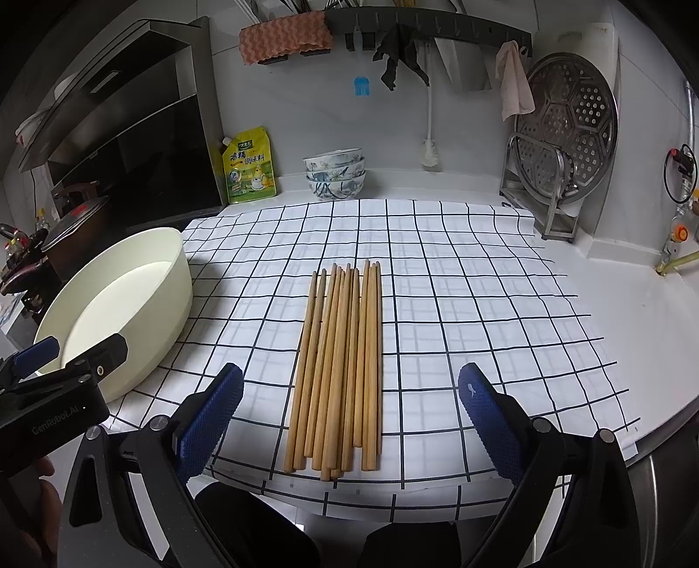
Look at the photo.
Can you see whether the spot at pixel (167, 215) or the spot at pixel (399, 352) is farther from the camera?
Answer: The spot at pixel (167, 215)
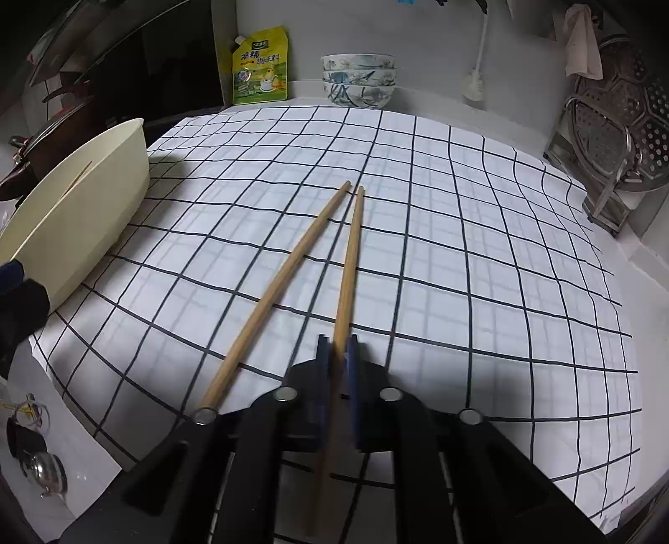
Can you see whether the spot at pixel (306, 441) or the spot at pixel (350, 239) is farther from the camera?
Answer: The spot at pixel (350, 239)
